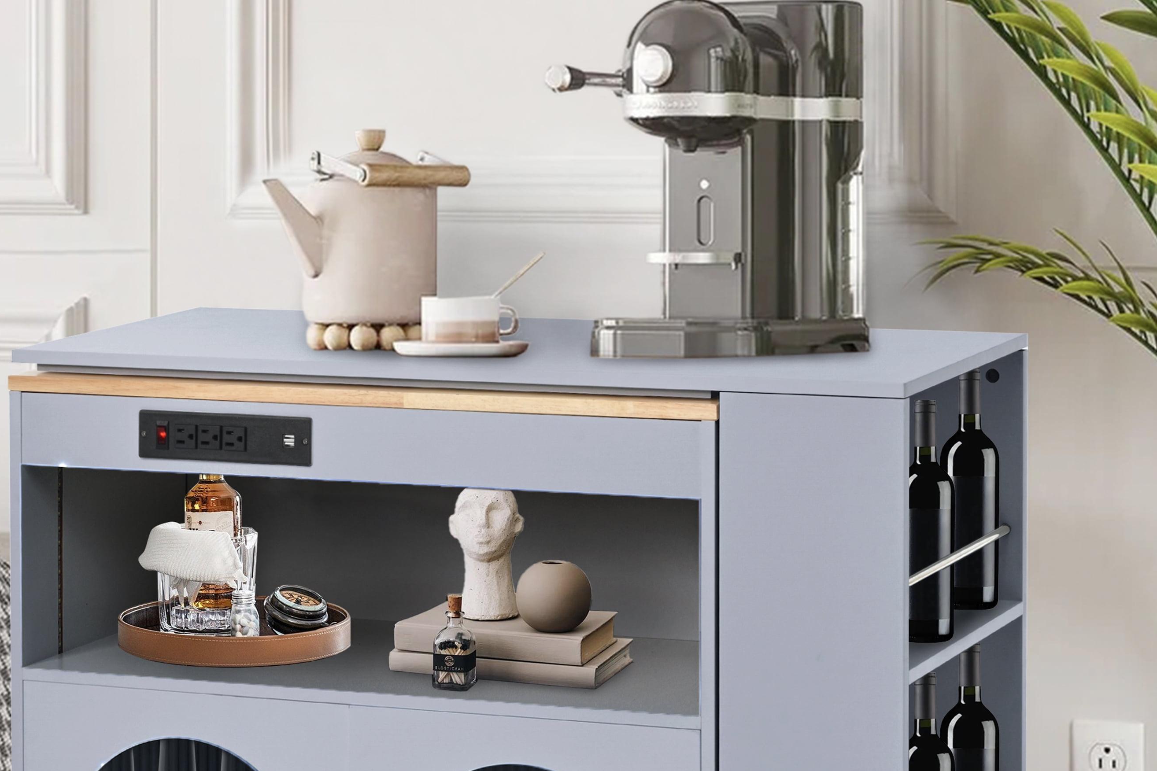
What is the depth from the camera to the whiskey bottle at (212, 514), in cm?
411.2
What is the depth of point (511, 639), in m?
3.860
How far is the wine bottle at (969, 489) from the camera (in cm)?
399.3
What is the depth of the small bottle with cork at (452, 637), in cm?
379.7
